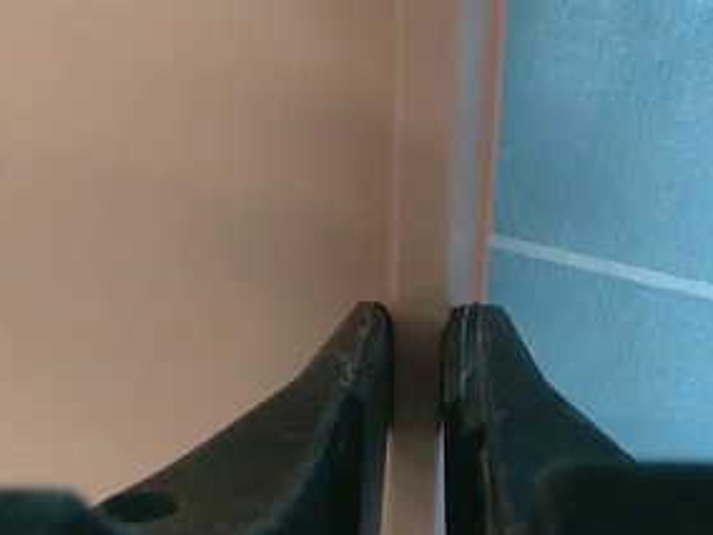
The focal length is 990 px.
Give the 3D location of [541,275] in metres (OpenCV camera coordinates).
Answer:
(0.037, 0.001, 0.194)

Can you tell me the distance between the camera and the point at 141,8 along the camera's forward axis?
0.17 meters

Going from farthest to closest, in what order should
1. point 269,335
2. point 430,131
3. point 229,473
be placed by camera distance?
point 269,335, point 430,131, point 229,473

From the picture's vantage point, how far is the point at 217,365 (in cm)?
18.4

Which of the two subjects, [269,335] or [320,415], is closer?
[320,415]

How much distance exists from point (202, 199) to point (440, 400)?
0.06 metres

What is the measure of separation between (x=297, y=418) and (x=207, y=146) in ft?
0.28

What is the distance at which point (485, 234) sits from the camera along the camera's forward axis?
0.623ft

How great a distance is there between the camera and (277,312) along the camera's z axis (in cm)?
18.0

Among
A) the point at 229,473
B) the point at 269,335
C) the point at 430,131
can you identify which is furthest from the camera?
the point at 269,335

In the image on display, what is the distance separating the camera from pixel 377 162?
171 millimetres

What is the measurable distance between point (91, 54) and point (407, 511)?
9.2 centimetres

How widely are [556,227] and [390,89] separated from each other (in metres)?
0.05

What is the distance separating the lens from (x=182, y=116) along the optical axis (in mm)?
173

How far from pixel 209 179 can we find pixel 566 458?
10.5 cm

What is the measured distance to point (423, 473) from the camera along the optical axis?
0.489 feet

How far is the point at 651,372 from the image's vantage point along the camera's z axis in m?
0.20

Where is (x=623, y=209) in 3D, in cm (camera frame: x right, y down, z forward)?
(5.2, -1.1, 18.7)

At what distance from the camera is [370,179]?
17.2 cm

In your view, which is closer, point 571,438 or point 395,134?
point 571,438

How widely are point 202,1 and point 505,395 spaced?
3.81 inches

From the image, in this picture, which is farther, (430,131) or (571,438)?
(430,131)

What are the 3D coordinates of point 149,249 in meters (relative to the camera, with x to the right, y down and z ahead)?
(-0.036, -0.003, 0.179)
